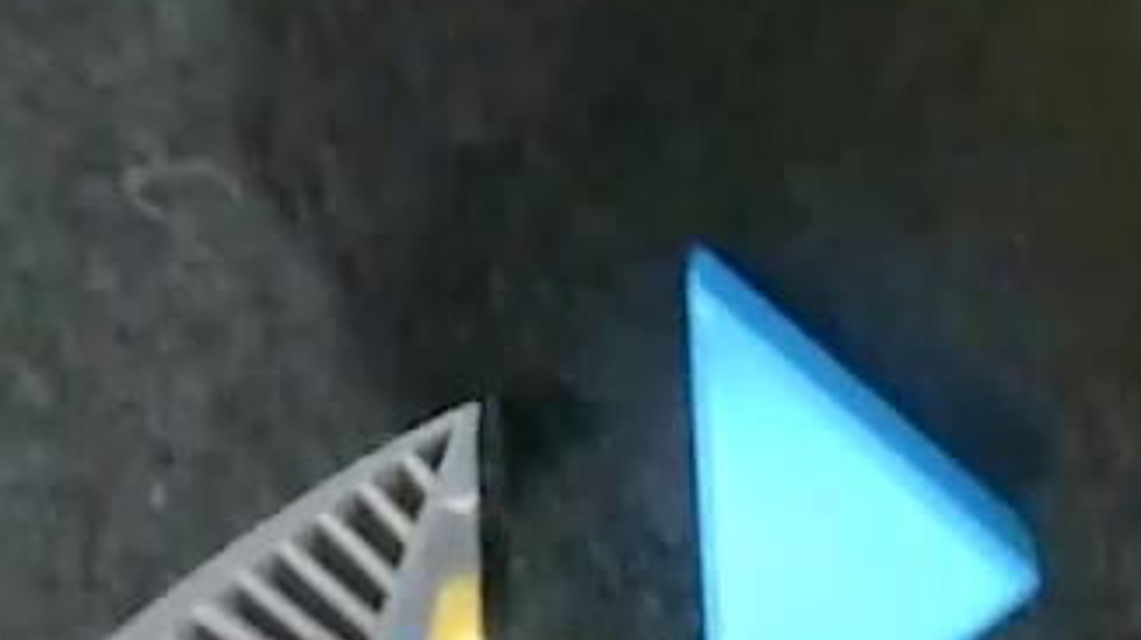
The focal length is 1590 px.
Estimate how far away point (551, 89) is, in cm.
10.9
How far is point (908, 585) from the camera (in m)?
0.12
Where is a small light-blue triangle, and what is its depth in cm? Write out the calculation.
Position in the image: (834, 536)
Edge pixels: (697, 537), (1022, 519)
Size in the image = sqrt((1022 - 697)^2 + (537 - 519)^2) = 325 px
True size ≈ 2.5 cm
Distance from the camera = focal length * true size / size in the image = 1590 * 2.5 / 325 = 12.2 cm
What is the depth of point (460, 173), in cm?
11.2
